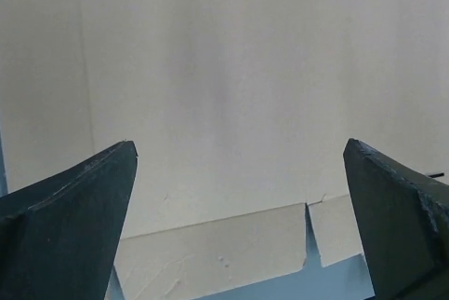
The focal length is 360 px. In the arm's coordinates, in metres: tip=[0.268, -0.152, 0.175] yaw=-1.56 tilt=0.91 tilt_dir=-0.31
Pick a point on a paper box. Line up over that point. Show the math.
Paper box: pixel (166, 16)
Spot straight below the gripper: (167, 122)
Gap right in the image ≈ -0.001 m
Gap up in the image ≈ 0.086 m
Image right, in the arm's axes = (cos(yaw), sin(yaw)) = (cos(-1.56), sin(-1.56)) = (0.011, -1.000)
Image up, in the arm's axes = (-sin(yaw), cos(yaw)) = (1.000, 0.011)
Move = gap right × image right + gap up × image up = -0.001 × (0.011, -1.000) + 0.086 × (1.000, 0.011) = (0.086, 0.002) m
Goal = tip + move = (0.268, -0.152) + (0.086, 0.002) = (0.354, -0.150) m
Distance to move = √(0.086² + 0.002²) = 0.086 m
Lined up to begin with (within 0.02 m)? 0.086 ≥ 0.02, so no
